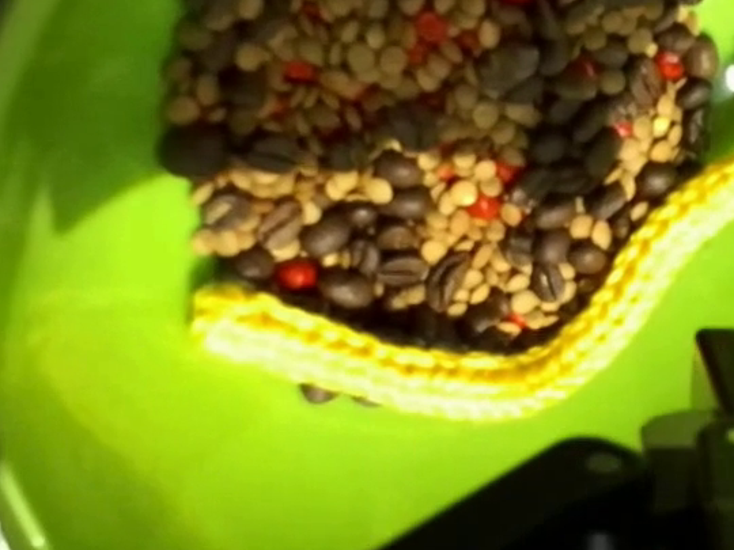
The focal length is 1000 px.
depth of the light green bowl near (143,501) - 179 millimetres
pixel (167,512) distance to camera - 184 millimetres
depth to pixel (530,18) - 196 millimetres
